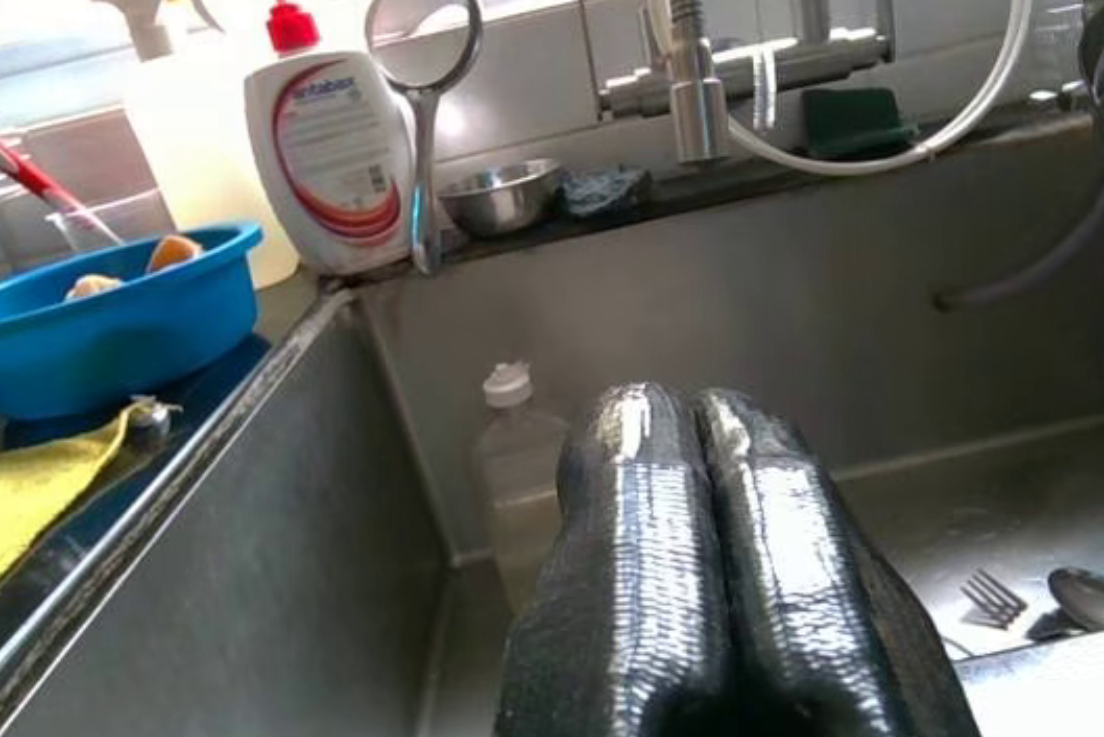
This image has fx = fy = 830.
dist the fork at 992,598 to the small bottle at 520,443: 0.298m
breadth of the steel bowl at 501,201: 0.076m
